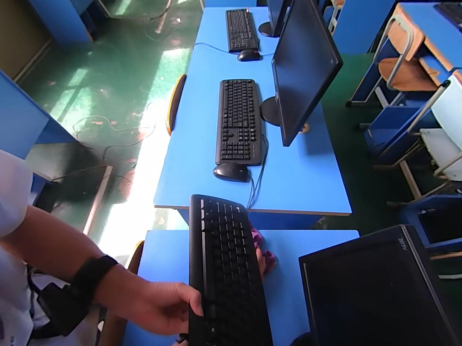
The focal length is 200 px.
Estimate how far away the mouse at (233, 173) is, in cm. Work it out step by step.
Edges: (213, 169), (250, 175)
Real span ≈ 12.2 cm
Span in the image = √((250 - 213)² + (175 - 169)²) = 37 px
Depth = focal length × real span / span in the image = 200 × 12.2 / 37 = 65.9 cm
